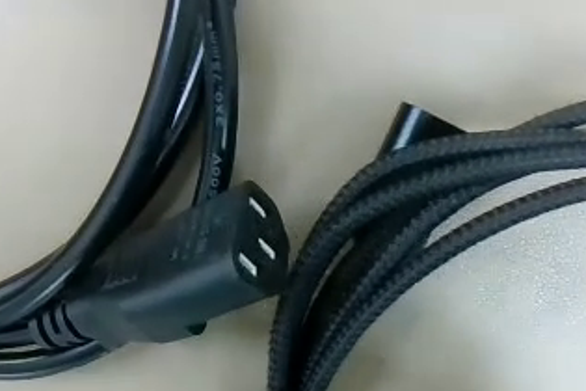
width (the plug at (213, 261)): 2 cm
